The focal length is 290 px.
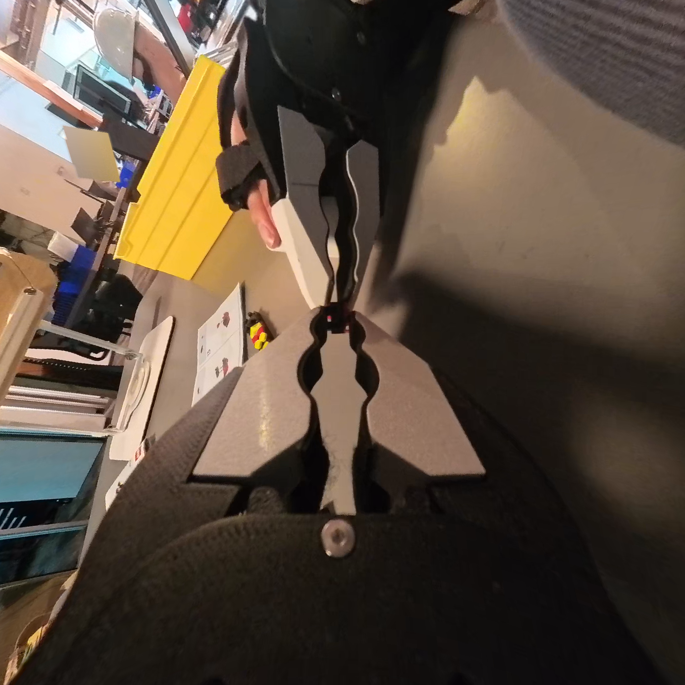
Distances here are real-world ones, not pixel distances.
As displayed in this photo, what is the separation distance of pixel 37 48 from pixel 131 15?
543.6cm

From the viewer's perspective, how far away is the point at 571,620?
0.136ft

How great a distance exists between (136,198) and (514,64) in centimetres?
382.9

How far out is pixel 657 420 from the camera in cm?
8.9

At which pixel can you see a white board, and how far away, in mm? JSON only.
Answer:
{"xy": [145, 384], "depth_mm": 454}

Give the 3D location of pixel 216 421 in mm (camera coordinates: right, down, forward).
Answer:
(-34, 21, 76)

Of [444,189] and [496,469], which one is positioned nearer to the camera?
[496,469]

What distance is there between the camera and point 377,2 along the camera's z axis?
8.10 inches

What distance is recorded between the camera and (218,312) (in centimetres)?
35.2

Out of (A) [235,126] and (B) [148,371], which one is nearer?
(A) [235,126]

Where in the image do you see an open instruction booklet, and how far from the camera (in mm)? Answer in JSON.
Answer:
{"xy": [222, 343], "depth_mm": 317}

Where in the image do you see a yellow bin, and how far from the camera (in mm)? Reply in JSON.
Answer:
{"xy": [179, 186], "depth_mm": 380}

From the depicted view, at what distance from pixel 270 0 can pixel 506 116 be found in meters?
0.129

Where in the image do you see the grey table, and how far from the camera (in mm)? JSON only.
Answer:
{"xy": [537, 259], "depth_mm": 127}

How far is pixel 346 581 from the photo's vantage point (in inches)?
1.78

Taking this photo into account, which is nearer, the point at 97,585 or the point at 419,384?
the point at 97,585

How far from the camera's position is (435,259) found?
0.536 feet

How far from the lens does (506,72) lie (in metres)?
0.168

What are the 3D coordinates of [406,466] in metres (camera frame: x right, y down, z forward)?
(0.015, 0.029, 0.066)

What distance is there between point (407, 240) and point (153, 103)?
5.748 metres

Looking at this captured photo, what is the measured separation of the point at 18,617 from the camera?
66.28 inches
